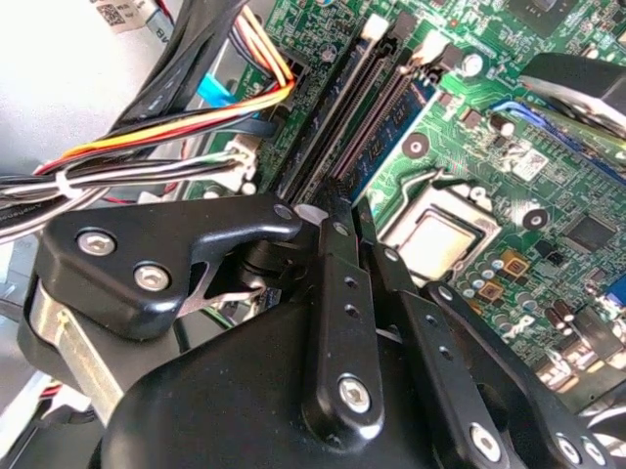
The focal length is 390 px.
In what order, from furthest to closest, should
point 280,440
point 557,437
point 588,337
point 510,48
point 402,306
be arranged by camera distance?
point 588,337, point 510,48, point 402,306, point 557,437, point 280,440

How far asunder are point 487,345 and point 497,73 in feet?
0.373

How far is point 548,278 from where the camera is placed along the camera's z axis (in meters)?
0.212

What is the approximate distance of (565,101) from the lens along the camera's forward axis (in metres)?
0.117

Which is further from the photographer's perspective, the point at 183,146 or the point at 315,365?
the point at 183,146

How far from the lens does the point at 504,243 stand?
0.200m

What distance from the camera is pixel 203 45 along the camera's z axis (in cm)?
10.8

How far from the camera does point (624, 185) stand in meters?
0.183

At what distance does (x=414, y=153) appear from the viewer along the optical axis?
175 millimetres

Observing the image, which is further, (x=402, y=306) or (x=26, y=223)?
(x=26, y=223)

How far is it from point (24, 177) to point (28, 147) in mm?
87

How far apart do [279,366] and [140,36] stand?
0.520 feet

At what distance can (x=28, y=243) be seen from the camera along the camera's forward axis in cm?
17.4

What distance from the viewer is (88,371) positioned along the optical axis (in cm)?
6.9

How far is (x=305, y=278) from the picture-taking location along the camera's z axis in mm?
106

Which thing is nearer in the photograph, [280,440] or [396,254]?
[280,440]

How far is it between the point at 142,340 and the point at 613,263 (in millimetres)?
236

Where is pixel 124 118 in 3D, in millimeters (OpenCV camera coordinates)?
(-58, -35, 118)

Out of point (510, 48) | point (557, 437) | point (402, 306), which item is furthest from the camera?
point (510, 48)

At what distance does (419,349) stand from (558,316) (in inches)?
6.92

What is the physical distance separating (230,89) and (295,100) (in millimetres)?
28

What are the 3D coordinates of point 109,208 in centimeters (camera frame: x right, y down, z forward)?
(-4.4, -0.5, 8.4)

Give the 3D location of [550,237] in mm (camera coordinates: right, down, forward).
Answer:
(123, 3, 198)
